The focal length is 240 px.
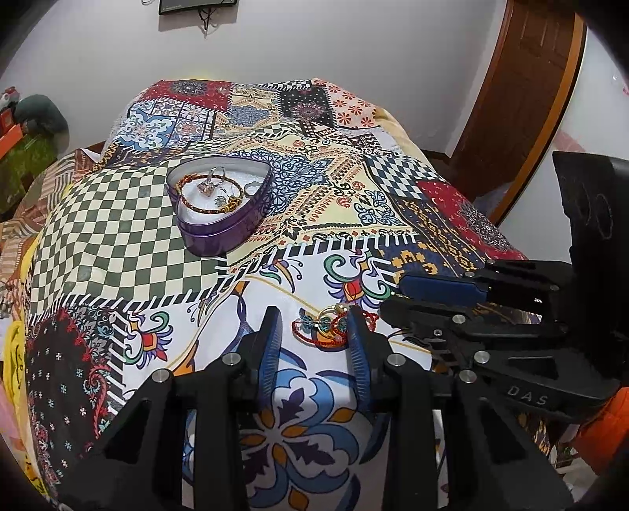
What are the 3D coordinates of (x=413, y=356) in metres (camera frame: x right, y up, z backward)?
(0.052, -0.055, -0.113)

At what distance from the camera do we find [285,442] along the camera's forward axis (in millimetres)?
75

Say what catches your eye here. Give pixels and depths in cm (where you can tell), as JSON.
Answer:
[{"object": "patchwork bedspread", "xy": [130, 219], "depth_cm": 18.2}, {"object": "purple heart-shaped tin", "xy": [220, 232], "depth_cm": 17.0}, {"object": "braided orange-and-gold bangle", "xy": [188, 200]}, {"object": "pale stone", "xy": [208, 188], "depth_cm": 19.2}, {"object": "white wall", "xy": [314, 47], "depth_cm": 99.1}]

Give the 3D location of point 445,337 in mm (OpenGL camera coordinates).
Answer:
(60, -39, -95)

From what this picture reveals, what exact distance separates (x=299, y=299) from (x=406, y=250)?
0.318 ft

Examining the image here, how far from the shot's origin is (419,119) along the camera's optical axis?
5.188 ft

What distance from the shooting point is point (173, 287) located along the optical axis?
15.5cm

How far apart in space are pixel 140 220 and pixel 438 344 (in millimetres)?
256

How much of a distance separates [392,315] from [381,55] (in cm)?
164.9

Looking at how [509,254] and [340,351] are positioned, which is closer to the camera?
[340,351]

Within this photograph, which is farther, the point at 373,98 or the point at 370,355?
the point at 373,98

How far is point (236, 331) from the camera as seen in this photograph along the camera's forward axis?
115mm

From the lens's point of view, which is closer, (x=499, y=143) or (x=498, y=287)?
(x=498, y=287)

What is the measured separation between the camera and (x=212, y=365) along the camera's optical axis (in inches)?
2.88

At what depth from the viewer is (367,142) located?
1.764 ft

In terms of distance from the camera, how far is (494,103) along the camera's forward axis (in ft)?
3.95

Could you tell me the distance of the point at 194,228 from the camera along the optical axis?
15.9cm

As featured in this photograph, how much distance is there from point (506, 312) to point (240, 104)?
0.68 metres
